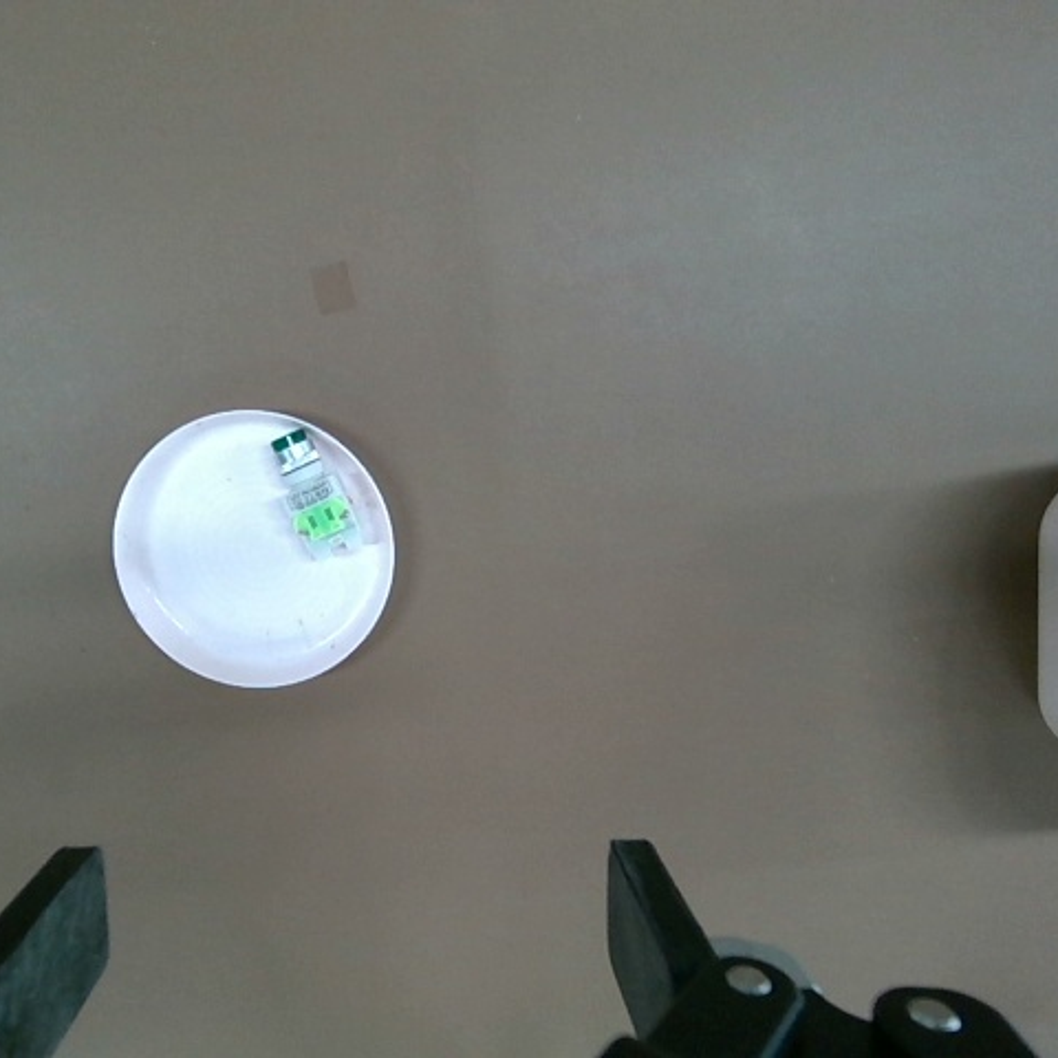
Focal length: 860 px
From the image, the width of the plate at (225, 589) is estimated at 18.6 centimeters.
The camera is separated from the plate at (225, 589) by 57.9 centimeters.
